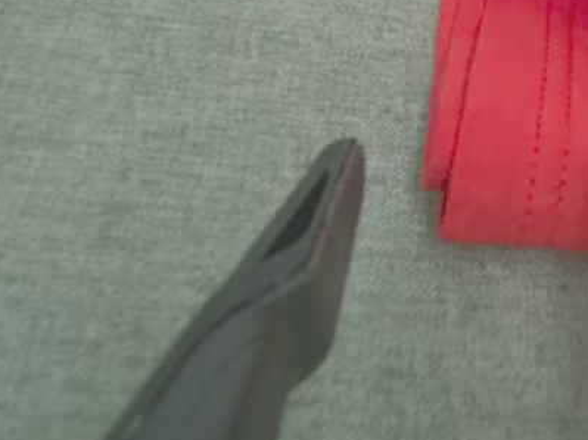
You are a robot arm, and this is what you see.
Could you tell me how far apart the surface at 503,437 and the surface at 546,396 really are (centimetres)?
1 centimetre

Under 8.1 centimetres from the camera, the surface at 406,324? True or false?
false

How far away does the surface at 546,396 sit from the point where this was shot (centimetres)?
11 centimetres

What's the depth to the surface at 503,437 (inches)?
4 inches

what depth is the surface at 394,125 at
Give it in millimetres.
132 millimetres

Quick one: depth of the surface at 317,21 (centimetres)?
14 centimetres

